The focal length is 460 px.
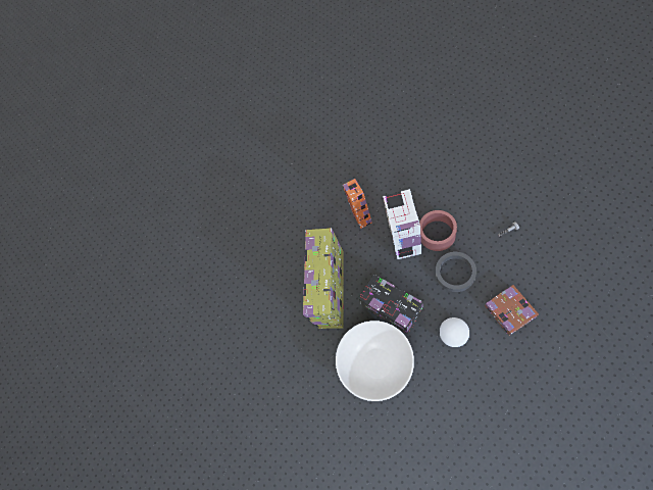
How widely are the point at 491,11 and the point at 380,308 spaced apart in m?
1.00

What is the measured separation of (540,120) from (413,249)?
0.51 meters

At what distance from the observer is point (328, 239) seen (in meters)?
1.06

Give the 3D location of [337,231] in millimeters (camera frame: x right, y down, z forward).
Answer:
(29, -37, 1244)

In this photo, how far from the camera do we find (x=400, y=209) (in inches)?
40.54

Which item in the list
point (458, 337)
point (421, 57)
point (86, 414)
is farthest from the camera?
point (421, 57)

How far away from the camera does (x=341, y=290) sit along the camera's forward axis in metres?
1.15

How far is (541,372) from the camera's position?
101.6 cm

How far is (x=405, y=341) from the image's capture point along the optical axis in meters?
1.05

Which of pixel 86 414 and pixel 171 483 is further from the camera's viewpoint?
pixel 86 414

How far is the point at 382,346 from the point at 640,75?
1000mm

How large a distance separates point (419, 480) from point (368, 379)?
9.27 inches

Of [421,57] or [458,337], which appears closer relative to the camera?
[458,337]

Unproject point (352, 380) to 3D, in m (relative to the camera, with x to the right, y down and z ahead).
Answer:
(0.061, 0.315, 1.067)

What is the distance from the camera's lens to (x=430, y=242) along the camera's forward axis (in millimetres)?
1127

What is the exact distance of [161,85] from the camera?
1.58 metres

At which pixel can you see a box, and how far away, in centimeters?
(511, 309), 104.7 centimeters

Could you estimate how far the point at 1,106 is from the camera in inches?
67.69
